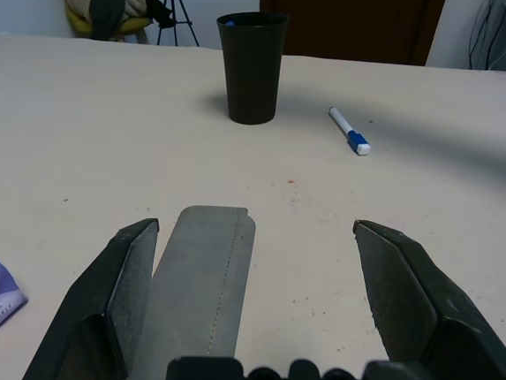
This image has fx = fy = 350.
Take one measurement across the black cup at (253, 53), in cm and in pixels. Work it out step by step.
True size ≈ 13.4 cm
Edges: (253, 12), (253, 124)
Size in the image = 124 - 12 = 112 px
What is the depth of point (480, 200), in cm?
29.4
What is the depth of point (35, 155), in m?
0.394
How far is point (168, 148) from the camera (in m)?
0.392
